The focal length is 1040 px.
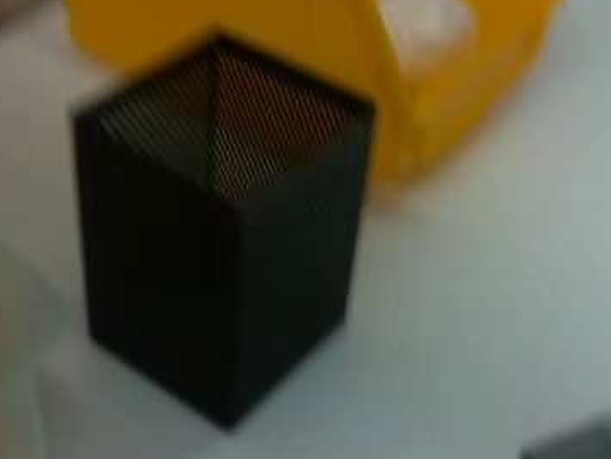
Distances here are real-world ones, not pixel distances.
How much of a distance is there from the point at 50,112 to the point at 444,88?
19.3 cm

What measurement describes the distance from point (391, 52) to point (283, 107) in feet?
0.204

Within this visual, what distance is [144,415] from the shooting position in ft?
1.220

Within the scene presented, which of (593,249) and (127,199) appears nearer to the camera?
(127,199)

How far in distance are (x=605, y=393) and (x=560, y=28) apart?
0.880 ft

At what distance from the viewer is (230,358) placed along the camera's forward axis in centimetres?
34.2

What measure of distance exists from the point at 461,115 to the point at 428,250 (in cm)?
6.2

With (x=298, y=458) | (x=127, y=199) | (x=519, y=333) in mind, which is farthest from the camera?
(x=519, y=333)

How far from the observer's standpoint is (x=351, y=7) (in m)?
0.403

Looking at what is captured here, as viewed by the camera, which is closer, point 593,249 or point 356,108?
point 356,108

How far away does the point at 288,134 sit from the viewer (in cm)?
36.8

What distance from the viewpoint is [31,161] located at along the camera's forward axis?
0.471 metres

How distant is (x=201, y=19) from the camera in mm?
463

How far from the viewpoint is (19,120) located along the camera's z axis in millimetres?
493

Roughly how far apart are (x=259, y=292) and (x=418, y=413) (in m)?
0.090

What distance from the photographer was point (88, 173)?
33.0 centimetres

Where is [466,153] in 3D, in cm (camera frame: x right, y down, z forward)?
(7.7, -3.7, 50.2)

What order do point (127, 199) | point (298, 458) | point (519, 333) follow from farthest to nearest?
1. point (519, 333)
2. point (298, 458)
3. point (127, 199)

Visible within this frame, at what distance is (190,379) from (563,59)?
31.1 centimetres

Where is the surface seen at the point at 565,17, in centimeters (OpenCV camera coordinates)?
(15.0, -12.2, 60.5)

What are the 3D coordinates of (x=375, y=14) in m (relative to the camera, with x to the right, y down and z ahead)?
(0.027, -0.082, 0.397)

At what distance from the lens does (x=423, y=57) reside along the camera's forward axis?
1.518ft

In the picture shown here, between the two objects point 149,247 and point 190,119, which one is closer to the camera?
point 149,247
